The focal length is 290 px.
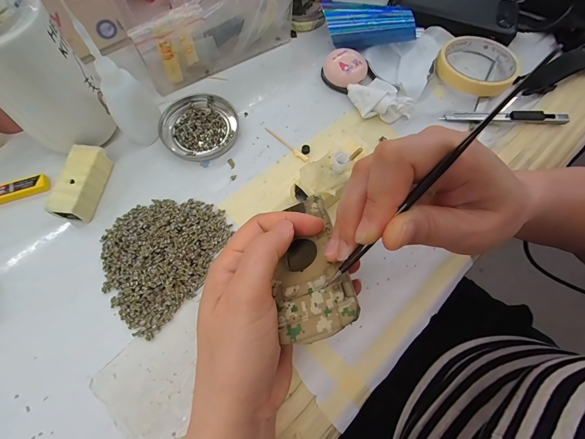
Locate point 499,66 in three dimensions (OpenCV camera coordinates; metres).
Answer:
(0.254, -0.188, 0.353)

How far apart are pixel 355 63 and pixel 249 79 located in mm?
121

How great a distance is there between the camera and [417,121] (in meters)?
0.323

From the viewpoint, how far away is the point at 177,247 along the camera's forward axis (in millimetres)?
246

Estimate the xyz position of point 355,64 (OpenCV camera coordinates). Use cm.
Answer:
(6.9, -17.0, 31.6)

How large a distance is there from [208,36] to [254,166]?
0.143m

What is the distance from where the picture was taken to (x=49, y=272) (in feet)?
0.802

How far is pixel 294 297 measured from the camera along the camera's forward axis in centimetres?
16.3

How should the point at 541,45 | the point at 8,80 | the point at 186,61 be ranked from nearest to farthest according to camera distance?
the point at 8,80 → the point at 186,61 → the point at 541,45

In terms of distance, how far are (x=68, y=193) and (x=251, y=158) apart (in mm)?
161

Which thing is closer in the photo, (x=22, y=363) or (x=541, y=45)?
(x=22, y=363)

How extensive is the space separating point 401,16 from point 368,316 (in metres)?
0.315

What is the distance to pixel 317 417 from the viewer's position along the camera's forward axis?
21.0cm

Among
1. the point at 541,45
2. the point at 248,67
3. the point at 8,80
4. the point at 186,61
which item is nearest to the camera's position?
the point at 8,80

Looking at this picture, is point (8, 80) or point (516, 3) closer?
point (8, 80)

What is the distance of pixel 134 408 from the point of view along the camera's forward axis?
212mm

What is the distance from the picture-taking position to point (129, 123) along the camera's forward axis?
0.267 m

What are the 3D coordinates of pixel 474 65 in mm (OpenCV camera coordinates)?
(228, -193, 359)

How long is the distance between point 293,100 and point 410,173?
0.782 ft

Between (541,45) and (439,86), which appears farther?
(541,45)

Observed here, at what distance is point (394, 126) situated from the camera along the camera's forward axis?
0.318m

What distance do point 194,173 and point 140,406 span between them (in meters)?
0.197

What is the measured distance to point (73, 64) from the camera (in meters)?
0.236
